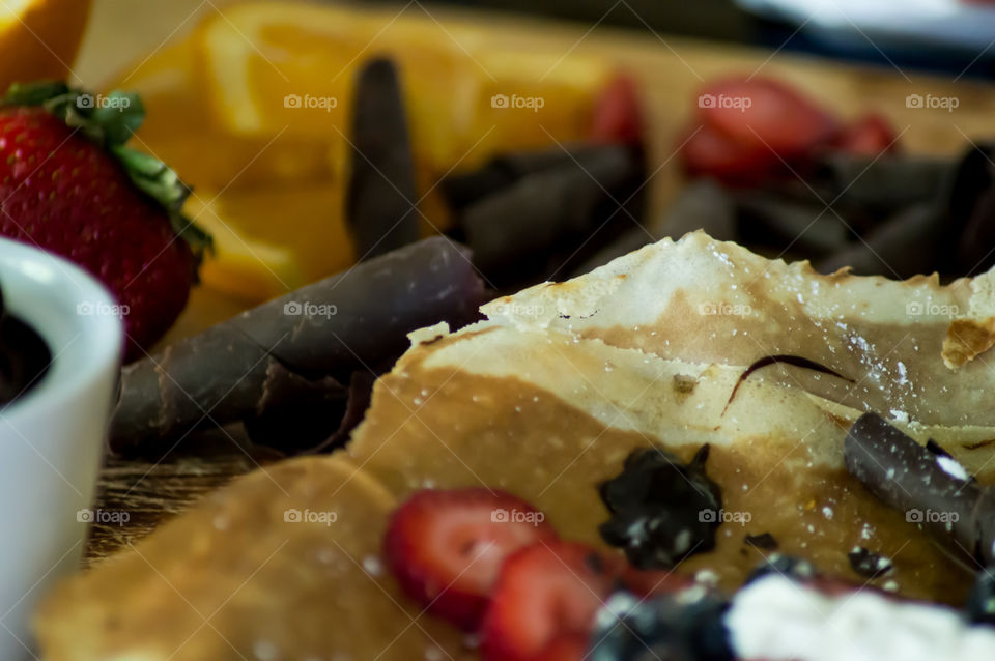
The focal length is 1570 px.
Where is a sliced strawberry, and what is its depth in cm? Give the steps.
Location: (458, 546)
Edge pixels: (398, 579), (533, 509)
Apparent size = √((533 − 398)² + (579 − 509)²) = 152 px
True size ≈ 2.4 cm
Distance from the camera = focal length × true size ÷ apparent size = 1570 × 2.4 ÷ 152 = 24.8 cm
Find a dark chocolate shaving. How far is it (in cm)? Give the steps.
Location: (293, 347)
Edge pixels: (113, 428), (471, 269)
Apparent size = √((471 − 113)² + (428 − 269)²) = 392 px
True size ≈ 7.8 cm
Distance from the camera = focal length × true size ÷ apparent size = 1570 × 7.8 ÷ 392 = 31.2 cm
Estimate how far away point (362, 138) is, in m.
0.412
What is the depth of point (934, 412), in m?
0.278
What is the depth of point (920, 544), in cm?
25.9
